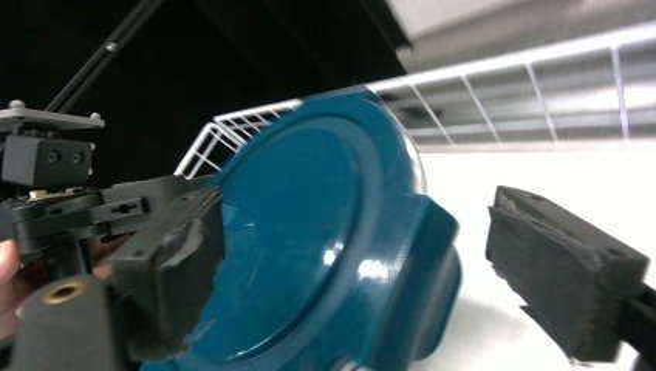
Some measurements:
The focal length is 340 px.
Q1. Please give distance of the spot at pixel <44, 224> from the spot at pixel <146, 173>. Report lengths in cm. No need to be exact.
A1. Looks like 96 cm.

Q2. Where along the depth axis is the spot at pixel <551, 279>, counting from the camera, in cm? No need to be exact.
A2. Depth: 8 cm.

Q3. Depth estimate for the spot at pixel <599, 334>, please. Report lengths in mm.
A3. Its depth is about 72 mm.

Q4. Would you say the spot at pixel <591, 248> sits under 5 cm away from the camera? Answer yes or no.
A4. no

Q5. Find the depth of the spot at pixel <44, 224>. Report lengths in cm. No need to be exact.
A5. Roughly 18 cm from the viewpoint.

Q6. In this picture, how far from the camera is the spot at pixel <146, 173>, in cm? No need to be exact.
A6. 105 cm.

